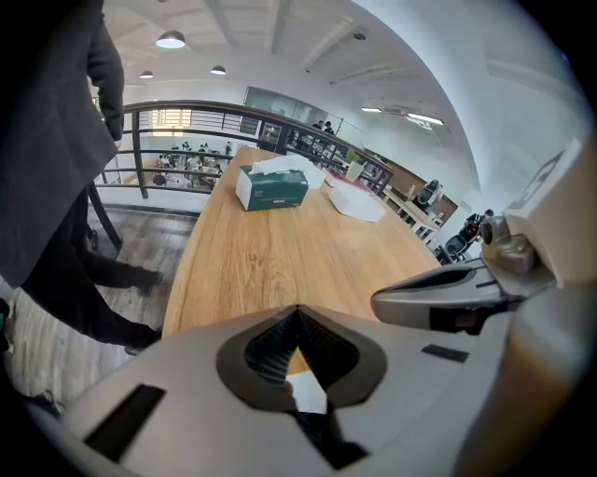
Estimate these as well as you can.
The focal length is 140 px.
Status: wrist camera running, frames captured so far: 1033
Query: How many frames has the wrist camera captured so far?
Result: 1033 frames
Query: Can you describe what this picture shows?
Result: A gripper's view of a long wooden table with a green tissue pack and a white object on it, with a person standing to the left and a railing overlooking a busy room behind.
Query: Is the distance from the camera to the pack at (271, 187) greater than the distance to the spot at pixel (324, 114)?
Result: no
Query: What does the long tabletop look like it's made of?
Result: It appears to be made of light brown wood.
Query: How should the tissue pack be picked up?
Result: Gently, by its sides, without squashing it.
